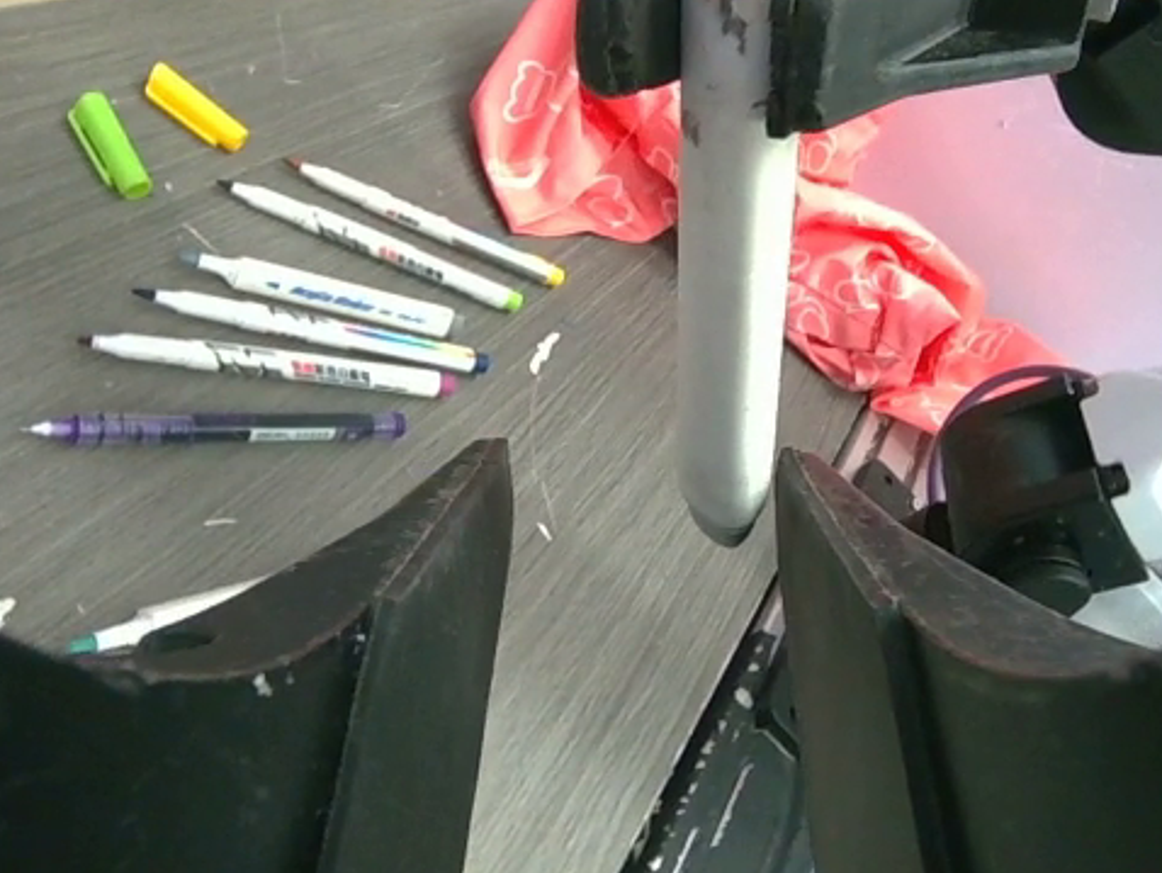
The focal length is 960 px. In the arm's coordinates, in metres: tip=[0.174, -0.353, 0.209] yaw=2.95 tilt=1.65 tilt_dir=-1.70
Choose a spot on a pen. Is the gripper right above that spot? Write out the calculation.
Pen: pixel (317, 220)
Going straight down, the gripper lands at: (226, 816)
Gap right in the image ~ -0.040 m (measured parallel to the ground, though from here the point appears right of the landing spot)
Gap up in the image ~ 0.217 m
Image right, in the arm's axes = (cos(yaw), sin(yaw)) = (cos(2.95), sin(2.95)) = (-0.982, 0.190)
Image up, in the arm's axes = (-sin(yaw), cos(yaw)) = (-0.190, -0.982)
Move = gap right * image right + gap up * image up = -0.040 * (-0.982, 0.190) + 0.217 * (-0.190, -0.982) = (-0.002, -0.221) m
Target = tip + move = (0.174, -0.353) + (-0.002, -0.221) = (0.172, -0.574) m
Distance to move = sqrt((-0.002)**2 + (-0.221)**2) = 0.221 m
Lined up (within 0.02 m)? 0.221 >= 0.02, so no
